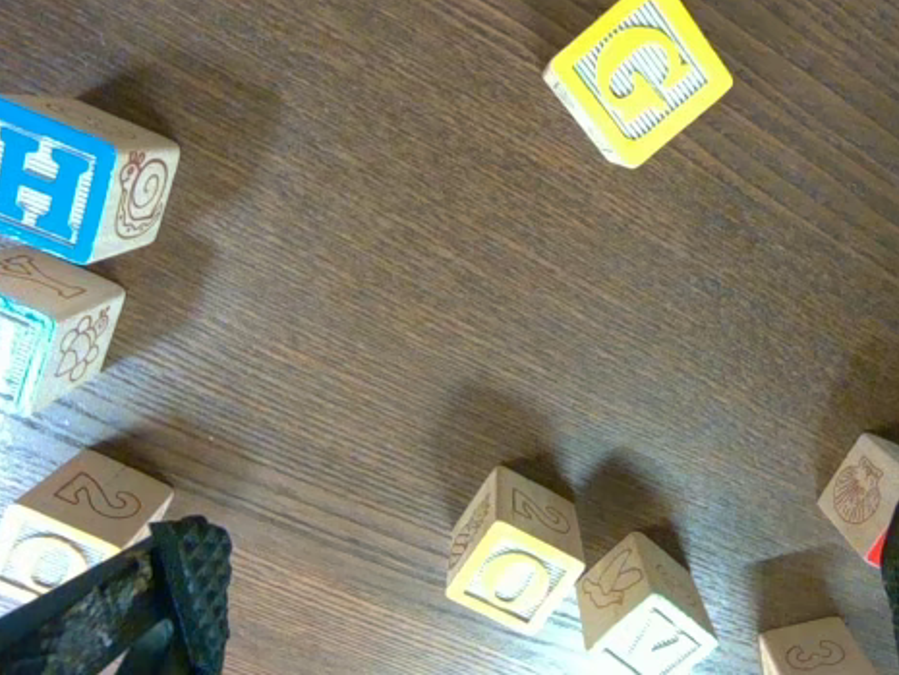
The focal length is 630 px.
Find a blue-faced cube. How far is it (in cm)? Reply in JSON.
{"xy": [18, 314], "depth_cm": 14.9}
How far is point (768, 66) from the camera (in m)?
0.17
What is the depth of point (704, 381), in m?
0.20
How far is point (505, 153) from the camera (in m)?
0.17
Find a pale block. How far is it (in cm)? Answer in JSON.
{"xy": [86, 511], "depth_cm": 17.3}
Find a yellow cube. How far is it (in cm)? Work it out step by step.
Location: (637, 76)
Opposite edges: (580, 124), (697, 25)
Span in the image = √((697 − 580)² + (124 − 25)²) = 153 px
True span ≈ 3.3 cm
Distance = focal length × true span ÷ span in the image = 630 × 3.3 ÷ 153 = 13.6 cm
